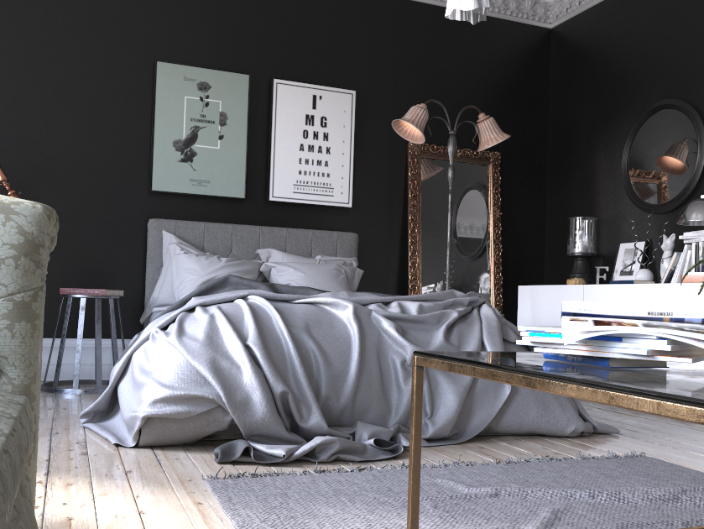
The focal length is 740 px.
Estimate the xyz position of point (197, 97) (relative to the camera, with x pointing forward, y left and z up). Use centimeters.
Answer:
(623, 128, 138)

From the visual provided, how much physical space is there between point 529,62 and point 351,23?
1908 mm

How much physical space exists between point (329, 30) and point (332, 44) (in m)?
0.12

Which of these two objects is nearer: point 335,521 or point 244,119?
point 335,521

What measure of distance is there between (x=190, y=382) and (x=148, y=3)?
397 cm

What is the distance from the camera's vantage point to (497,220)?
715 centimetres

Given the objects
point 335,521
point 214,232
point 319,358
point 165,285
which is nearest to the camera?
point 335,521

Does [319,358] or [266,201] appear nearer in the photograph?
[319,358]

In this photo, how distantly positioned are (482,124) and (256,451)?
4077mm

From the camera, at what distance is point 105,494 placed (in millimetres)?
2544

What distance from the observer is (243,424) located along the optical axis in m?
3.27

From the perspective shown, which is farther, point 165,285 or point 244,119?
point 244,119

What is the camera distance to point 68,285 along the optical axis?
19.3 feet

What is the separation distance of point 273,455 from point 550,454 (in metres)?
1.30

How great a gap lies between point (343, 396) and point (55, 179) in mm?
3472

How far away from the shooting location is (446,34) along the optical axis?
714 centimetres

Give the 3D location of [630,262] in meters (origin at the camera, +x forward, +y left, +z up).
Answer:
(6.21, -2.35, 0.02)

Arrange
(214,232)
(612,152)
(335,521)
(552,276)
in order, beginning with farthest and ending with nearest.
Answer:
(552,276), (612,152), (214,232), (335,521)

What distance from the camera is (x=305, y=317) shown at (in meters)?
3.79

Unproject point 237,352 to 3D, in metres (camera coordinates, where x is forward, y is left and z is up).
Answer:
(3.45, 0.53, -0.41)

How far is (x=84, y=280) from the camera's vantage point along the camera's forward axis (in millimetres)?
5912

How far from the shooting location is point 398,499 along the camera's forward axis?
8.37 feet

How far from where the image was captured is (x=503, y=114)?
734 cm
